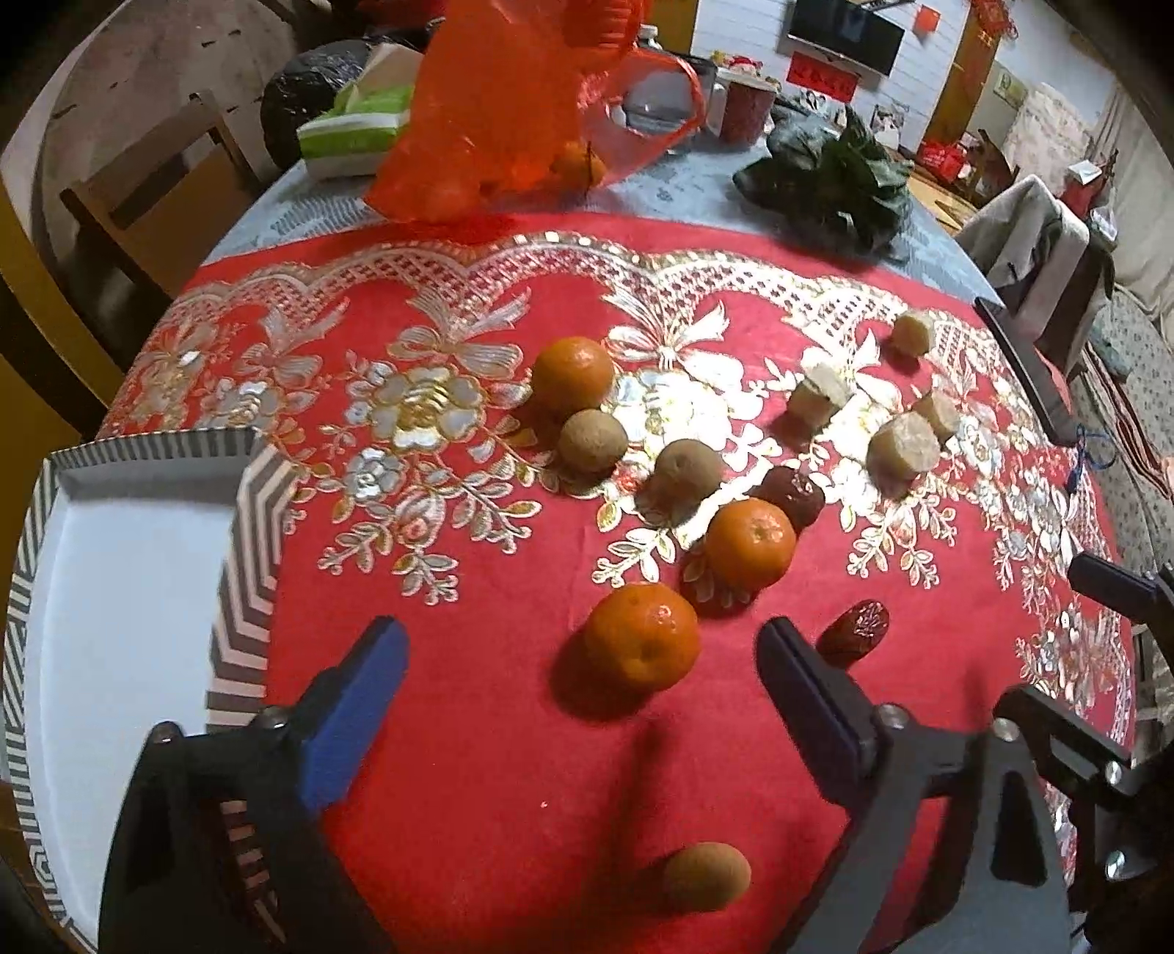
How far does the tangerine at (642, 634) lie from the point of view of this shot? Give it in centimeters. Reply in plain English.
The z-distance from the camera to the tangerine at (642, 634) is 12 centimeters.
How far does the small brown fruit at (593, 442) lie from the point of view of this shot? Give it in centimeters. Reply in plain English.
The z-distance from the camera to the small brown fruit at (593, 442) is 16 centimeters.
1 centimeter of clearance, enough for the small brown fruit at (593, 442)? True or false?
False
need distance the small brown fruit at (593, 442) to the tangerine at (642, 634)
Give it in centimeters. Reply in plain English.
The distance from the small brown fruit at (593, 442) to the tangerine at (642, 634) is 7 centimeters.
